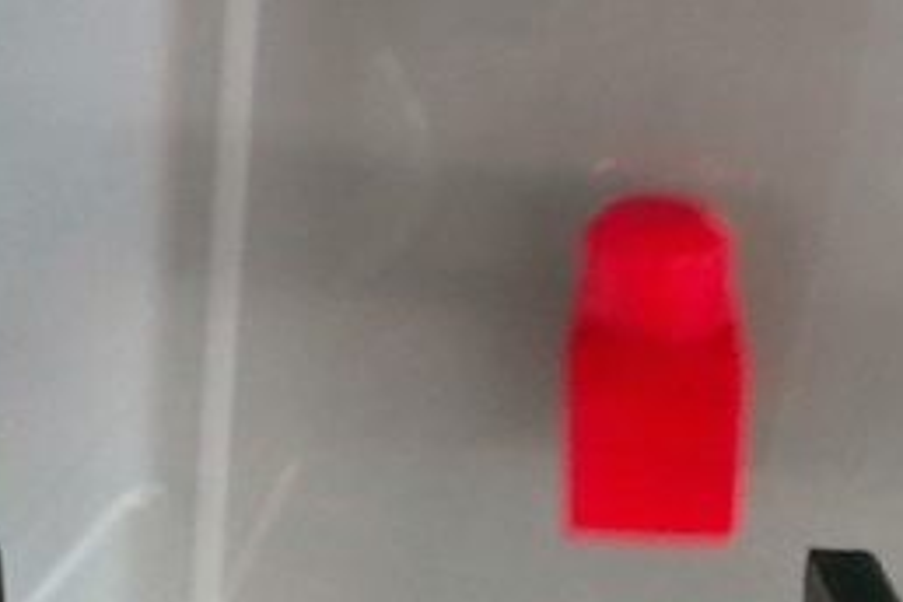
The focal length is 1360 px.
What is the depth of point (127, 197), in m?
0.268
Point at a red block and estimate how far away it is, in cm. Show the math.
Location: (656, 379)
Opposite edges: (656, 194), (656, 540)
Apparent size = 540 - 194 = 346 px
Physical size ≈ 6.1 cm
Distance = focal length × physical size / apparent size = 1360 × 6.1 / 346 = 24.0 cm
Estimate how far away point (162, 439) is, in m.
0.284
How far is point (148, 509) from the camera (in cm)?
28.9
